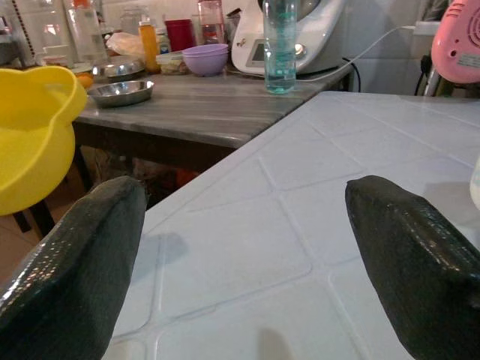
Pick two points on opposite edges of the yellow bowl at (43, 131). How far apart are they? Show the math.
True size ≈ 9.7 cm
Edges: (43, 67), (43, 198)
Apparent size = 198 - 67 = 131 px
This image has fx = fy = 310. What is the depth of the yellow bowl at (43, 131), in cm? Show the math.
Depth = focal length · true size / apparent size = 310 · 9.7 / 131 = 23.0 cm
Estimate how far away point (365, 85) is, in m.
0.986
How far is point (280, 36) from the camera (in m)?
0.612
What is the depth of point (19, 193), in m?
0.190
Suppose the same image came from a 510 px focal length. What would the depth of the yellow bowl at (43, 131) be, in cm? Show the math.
Depth = focal length · true size / apparent size = 510 · 9.7 / 131 = 37.8 cm
